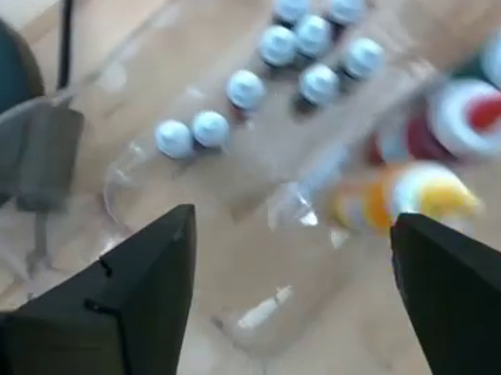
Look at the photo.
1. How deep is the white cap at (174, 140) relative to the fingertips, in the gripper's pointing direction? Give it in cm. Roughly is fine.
13
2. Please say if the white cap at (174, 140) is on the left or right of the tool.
left
